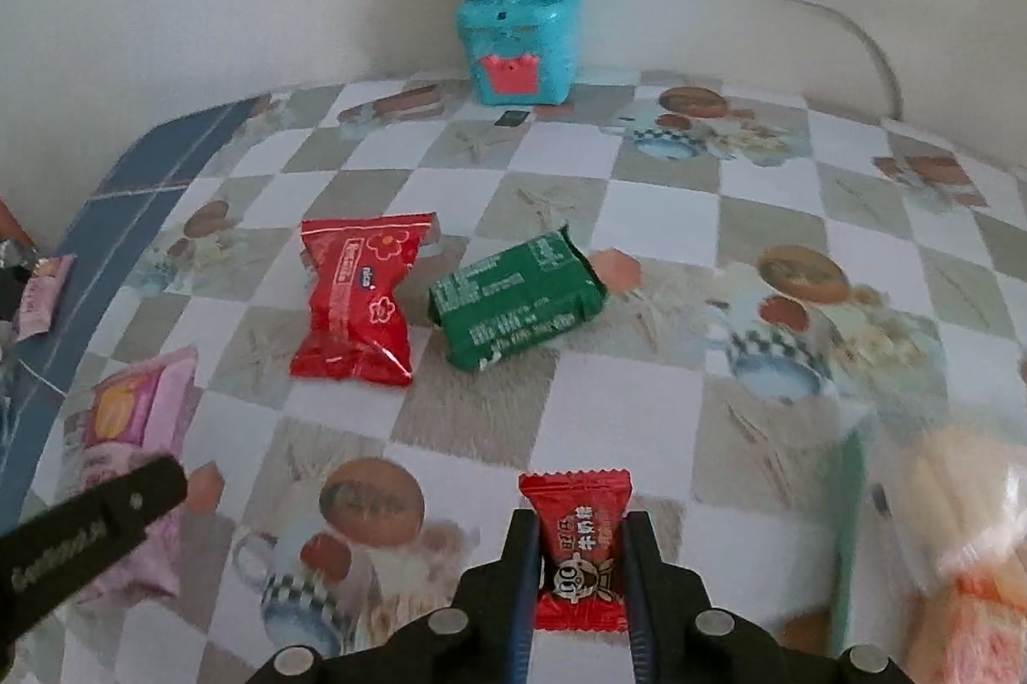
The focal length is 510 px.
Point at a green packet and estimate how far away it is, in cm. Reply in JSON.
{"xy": [516, 309], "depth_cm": 22.0}
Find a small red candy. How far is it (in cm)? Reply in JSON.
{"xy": [578, 553], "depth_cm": 11.6}
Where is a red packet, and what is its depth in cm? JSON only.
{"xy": [359, 313], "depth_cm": 21.1}
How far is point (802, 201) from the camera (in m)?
0.28
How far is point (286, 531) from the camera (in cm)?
20.2
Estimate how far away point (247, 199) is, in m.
0.32
